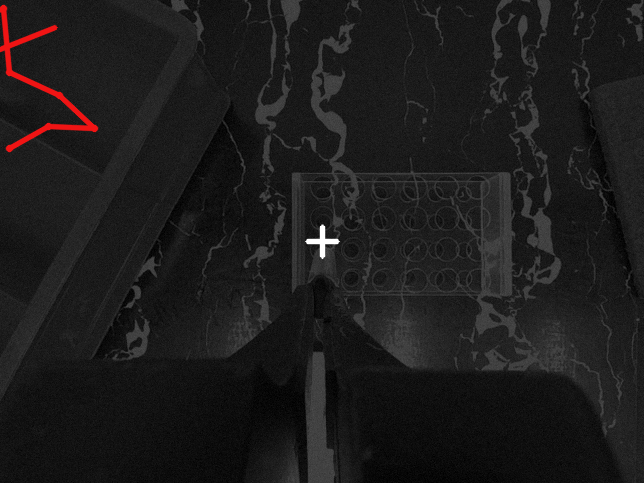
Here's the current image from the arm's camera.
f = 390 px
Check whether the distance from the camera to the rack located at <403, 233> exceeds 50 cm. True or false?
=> False.
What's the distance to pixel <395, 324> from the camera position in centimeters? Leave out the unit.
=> 26.9
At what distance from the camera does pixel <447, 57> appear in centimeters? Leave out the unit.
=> 27.4
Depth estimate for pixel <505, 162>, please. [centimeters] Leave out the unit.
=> 27.1
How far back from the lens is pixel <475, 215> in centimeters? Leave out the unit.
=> 24.5
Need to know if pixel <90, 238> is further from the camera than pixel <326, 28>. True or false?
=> False.
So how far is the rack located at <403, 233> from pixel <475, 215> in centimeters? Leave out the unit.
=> 4.6
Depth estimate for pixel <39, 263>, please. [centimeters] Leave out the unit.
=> 27.4
